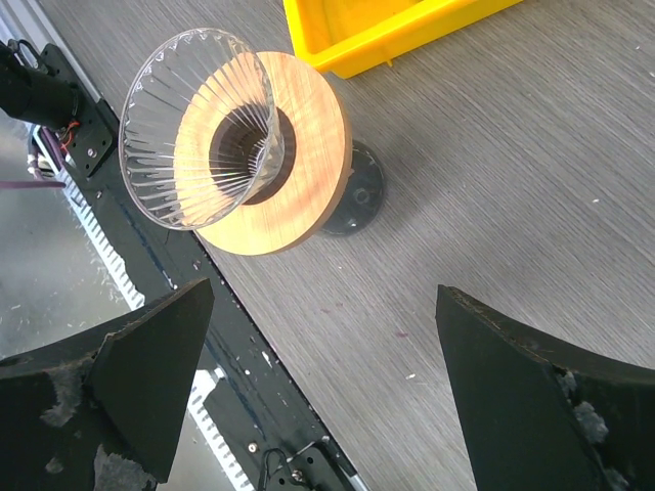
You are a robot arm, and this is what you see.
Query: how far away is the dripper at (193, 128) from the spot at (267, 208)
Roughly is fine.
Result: Around 0.07 meters, point to point.
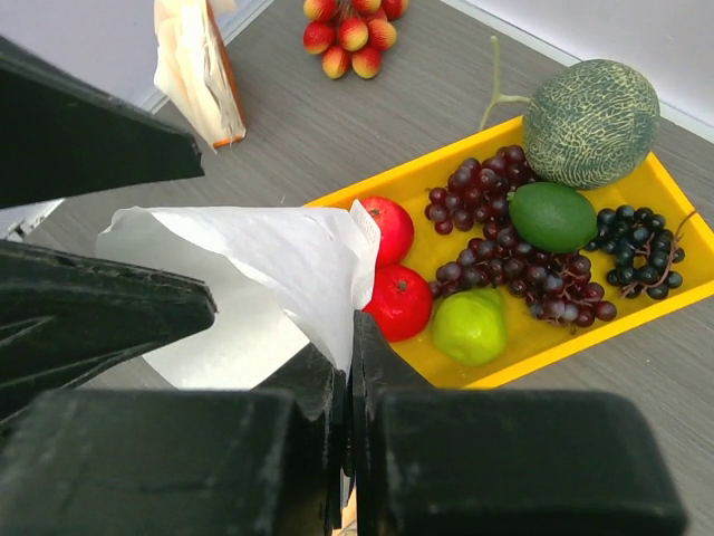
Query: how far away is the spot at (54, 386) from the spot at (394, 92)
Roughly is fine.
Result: Around 0.55 meters, point to point.
